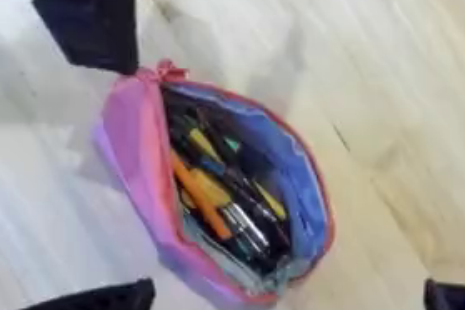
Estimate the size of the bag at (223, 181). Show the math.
Real size ≈ 19.7 cm
Endpoints: (156, 70), (286, 286)
Apparent size = √((286 − 156)² + (286 − 70)²) = 252 px
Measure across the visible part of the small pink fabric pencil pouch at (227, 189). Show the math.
Real size ≈ 19.7 cm
Endpoints: (156, 70), (286, 286)
Apparent size = √((286 − 156)² + (286 − 70)²) = 252 px
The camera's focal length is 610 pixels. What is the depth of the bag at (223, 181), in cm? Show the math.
Depth = focal length × real size / apparent size = 610 × 19.7 / 252 = 47.7 cm
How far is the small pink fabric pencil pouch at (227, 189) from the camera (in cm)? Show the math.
Depth = focal length × real size / apparent size = 610 × 19.7 / 252 = 47.7 cm
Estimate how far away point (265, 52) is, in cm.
59.1
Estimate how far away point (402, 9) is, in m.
0.648
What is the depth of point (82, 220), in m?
0.506
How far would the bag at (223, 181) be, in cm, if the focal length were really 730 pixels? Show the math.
Depth = focal length × real size / apparent size = 730 × 19.7 / 252 = 57.1 cm
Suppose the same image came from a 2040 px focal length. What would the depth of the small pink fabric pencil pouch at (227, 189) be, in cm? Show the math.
Depth = focal length × real size / apparent size = 2040 × 19.7 / 252 = 159.5 cm
